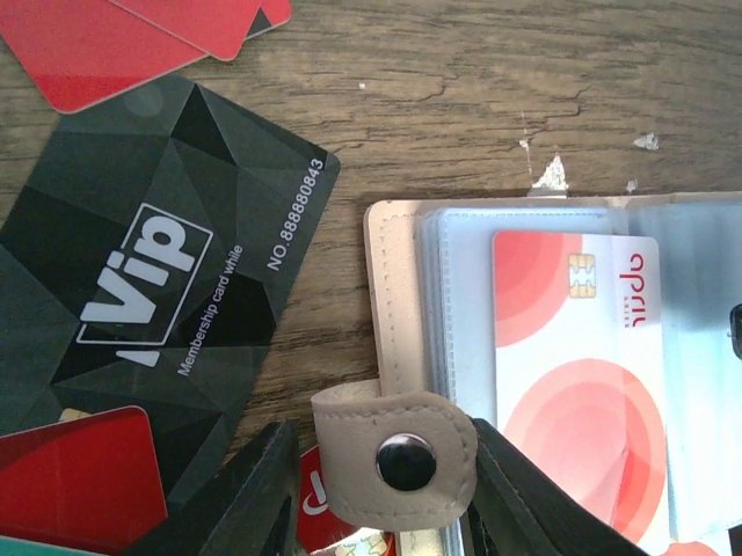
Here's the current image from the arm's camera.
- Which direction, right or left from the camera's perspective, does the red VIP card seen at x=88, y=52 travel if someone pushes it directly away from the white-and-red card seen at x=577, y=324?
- left
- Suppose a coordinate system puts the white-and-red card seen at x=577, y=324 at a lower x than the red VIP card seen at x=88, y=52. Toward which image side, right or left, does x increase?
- left
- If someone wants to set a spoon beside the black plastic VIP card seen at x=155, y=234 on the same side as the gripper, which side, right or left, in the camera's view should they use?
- right
